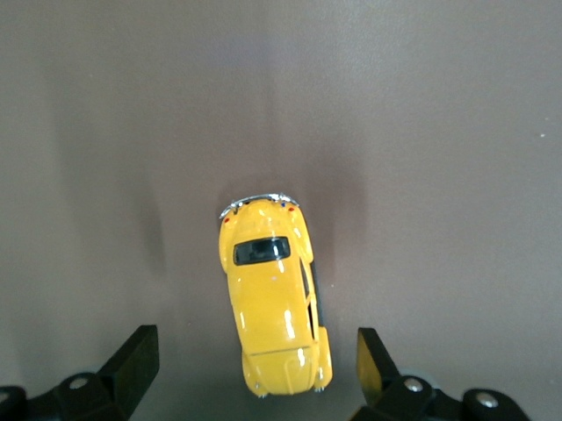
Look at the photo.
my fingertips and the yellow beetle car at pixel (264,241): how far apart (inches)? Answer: about 1.8 inches
